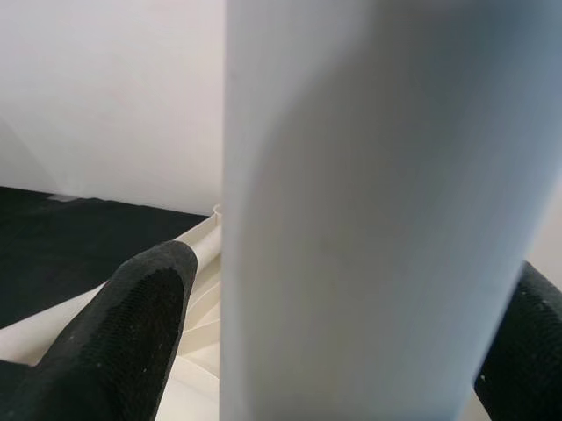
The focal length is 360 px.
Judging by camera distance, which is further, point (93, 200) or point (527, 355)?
point (93, 200)

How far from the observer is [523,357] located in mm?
68

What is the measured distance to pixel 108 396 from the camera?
0.058 meters

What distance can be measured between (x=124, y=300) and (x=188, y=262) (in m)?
0.026

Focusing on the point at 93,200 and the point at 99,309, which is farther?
the point at 93,200

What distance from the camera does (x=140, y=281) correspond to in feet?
0.244

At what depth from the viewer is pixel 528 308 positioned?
2.70 inches

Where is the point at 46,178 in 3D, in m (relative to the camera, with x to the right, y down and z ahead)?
(-0.521, -0.067, 0.785)

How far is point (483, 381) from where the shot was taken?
0.070 m

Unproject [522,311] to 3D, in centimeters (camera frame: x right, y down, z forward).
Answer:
(4.6, 2.0, 6.8)

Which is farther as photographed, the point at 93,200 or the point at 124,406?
the point at 93,200

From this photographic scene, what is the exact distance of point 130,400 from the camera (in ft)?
0.200

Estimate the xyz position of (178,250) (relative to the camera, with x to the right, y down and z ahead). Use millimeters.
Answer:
(-27, 11, 93)

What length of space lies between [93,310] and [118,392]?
1.6 centimetres

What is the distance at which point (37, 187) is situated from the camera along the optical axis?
79.7 centimetres

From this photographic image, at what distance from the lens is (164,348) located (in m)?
0.073

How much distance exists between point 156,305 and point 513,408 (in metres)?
0.073

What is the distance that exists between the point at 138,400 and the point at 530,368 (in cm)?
7.3

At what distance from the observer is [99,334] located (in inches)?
2.45

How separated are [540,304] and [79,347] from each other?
84 mm
